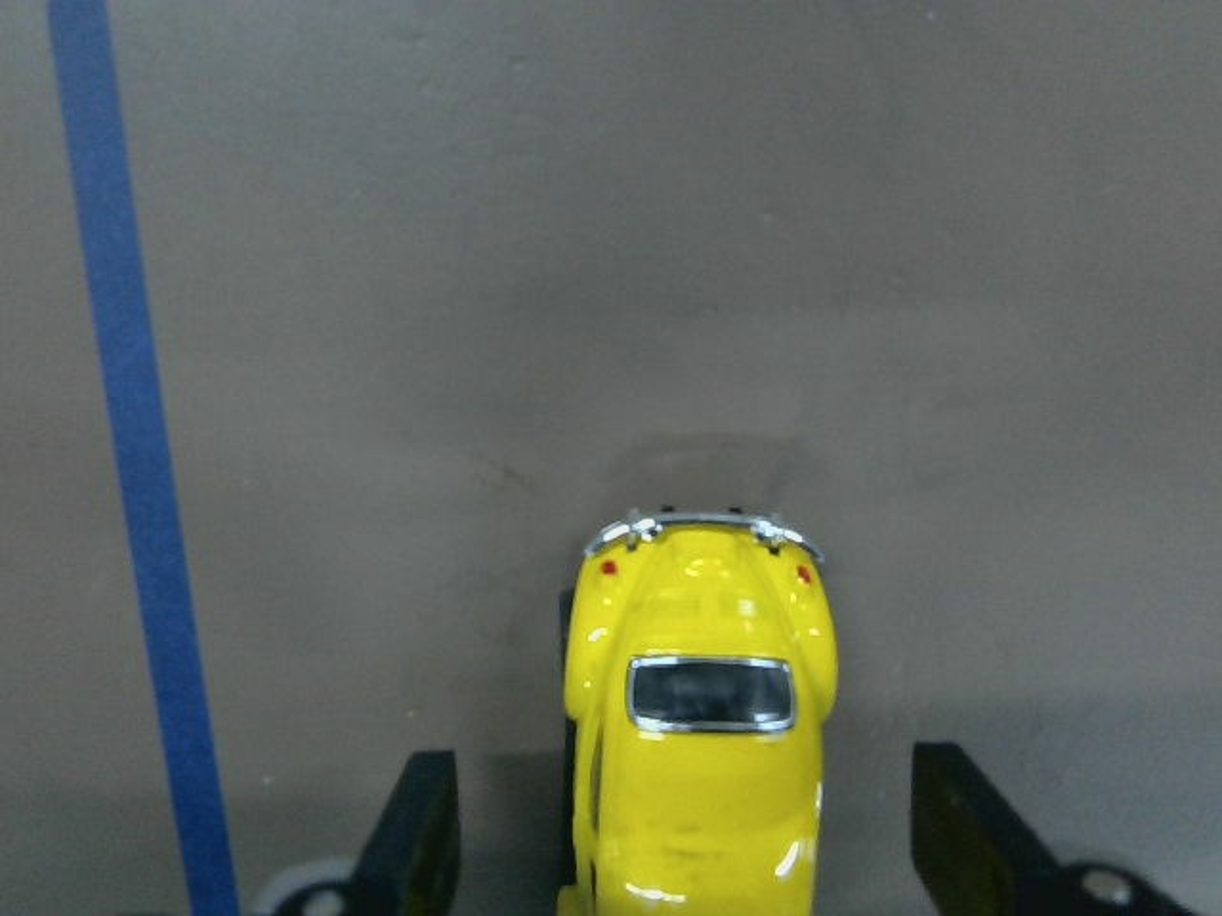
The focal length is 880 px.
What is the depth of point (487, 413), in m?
0.161
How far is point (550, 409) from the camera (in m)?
0.161
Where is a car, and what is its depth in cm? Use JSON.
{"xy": [705, 737], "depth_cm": 13.2}
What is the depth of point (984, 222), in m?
0.154
